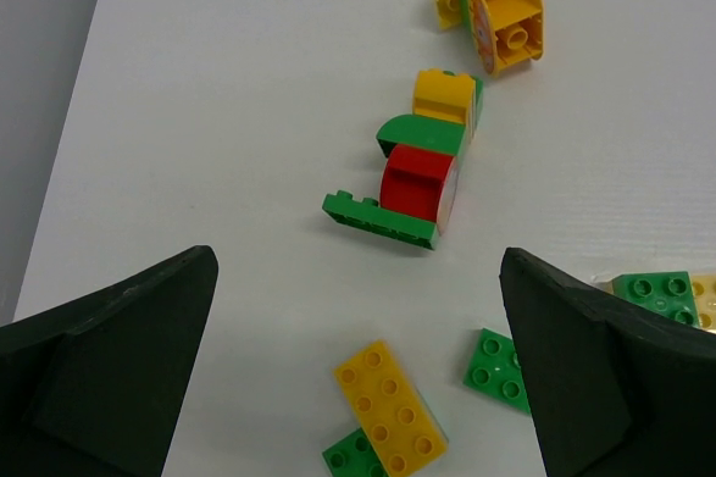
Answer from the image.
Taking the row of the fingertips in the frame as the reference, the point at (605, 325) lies below it.
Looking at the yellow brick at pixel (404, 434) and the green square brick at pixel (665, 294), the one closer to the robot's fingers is the yellow brick.
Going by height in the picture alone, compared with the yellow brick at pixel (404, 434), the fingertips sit higher.
